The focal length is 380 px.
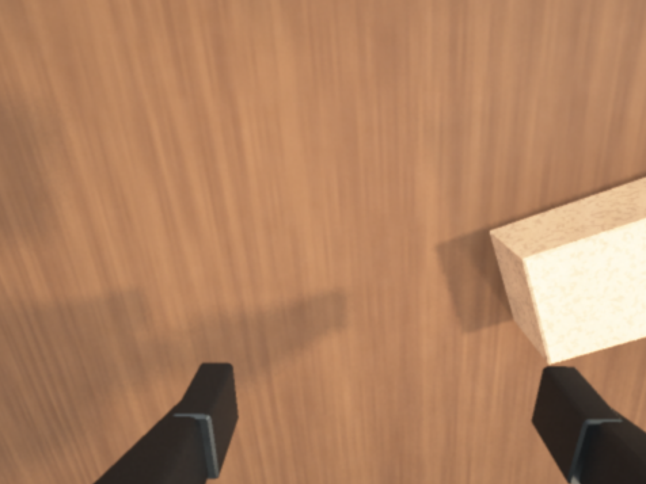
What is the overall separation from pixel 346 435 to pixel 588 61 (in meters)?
0.178

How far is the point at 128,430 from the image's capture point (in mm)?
185

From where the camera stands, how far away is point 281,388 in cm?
17.2

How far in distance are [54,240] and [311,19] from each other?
0.423 ft

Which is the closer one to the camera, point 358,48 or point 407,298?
point 358,48

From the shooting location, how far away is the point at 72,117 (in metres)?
0.138

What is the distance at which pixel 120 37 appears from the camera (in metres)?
0.128

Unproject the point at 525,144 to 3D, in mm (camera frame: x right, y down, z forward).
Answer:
(71, -34, 131)

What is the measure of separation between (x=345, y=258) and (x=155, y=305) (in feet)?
0.270

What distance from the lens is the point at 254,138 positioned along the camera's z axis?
0.136 m

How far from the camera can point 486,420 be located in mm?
171

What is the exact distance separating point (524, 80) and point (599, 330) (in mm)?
85

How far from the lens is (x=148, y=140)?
13.9 centimetres

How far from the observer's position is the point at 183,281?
0.157 meters

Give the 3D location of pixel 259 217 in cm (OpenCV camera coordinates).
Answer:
(-2.4, -0.9, 14.6)
